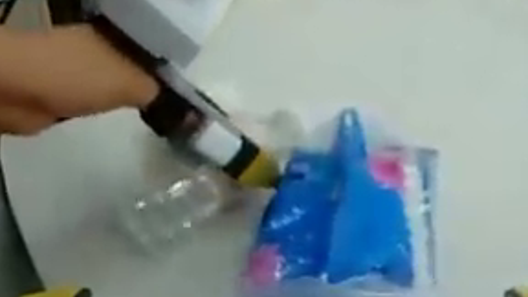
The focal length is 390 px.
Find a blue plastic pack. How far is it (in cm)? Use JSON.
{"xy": [345, 233], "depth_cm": 20.3}
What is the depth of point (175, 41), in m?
0.20
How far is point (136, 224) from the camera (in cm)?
28.7
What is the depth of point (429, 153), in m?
0.32
